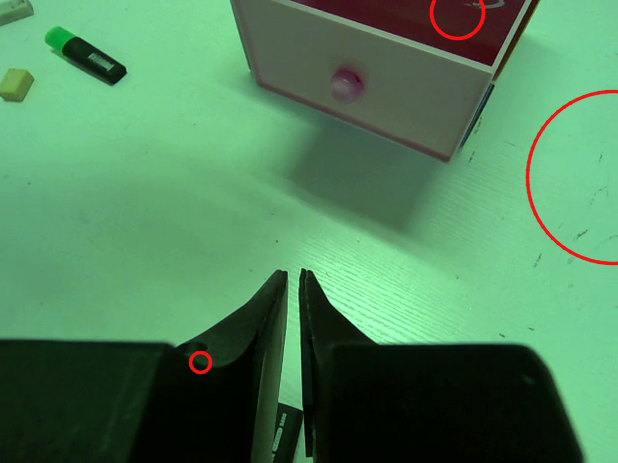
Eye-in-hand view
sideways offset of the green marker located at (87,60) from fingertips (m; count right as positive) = -0.233
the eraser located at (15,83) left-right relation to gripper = left
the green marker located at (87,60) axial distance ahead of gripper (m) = 0.315
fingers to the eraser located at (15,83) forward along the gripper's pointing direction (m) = 0.291
